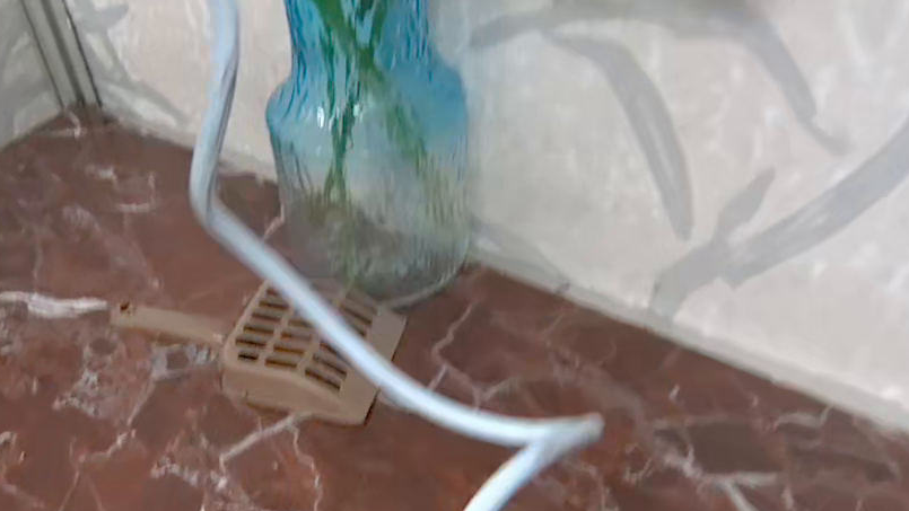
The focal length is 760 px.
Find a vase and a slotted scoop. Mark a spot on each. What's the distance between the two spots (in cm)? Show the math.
Vase: at (366, 115), depth: about 43.6 cm
Slotted scoop: at (282, 369), depth: about 43.7 cm
Offset across the image: about 14.4 cm
Depth offset = 43.7 - 43.6 = 0.1 cm
Straight-line distance = sqrt(offset across the image^2 + depth offset^2) = sqrt(14.4^2 + 0.1^2) = 14.4 cm
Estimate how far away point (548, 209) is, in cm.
51.0
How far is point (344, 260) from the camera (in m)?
0.477
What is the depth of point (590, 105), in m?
0.451
